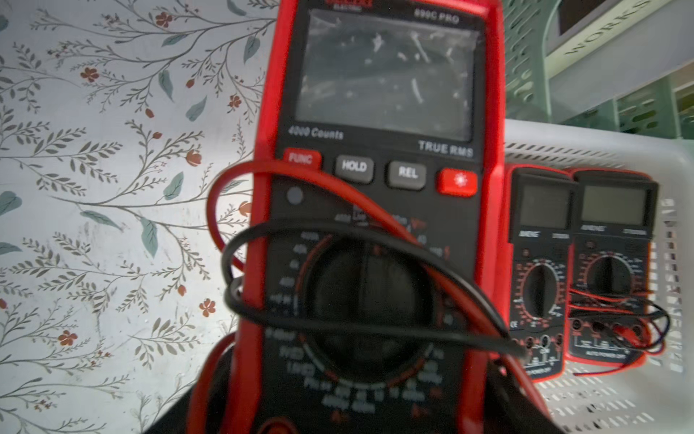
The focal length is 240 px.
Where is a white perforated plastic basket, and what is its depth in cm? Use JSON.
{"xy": [613, 410], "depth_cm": 23.8}
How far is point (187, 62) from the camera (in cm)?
26.7
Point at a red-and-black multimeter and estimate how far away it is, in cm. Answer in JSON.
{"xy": [381, 109], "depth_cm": 7.3}
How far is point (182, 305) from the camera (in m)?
0.25
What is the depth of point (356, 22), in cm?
7.9
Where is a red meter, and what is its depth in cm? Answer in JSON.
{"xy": [618, 195], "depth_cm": 24.2}
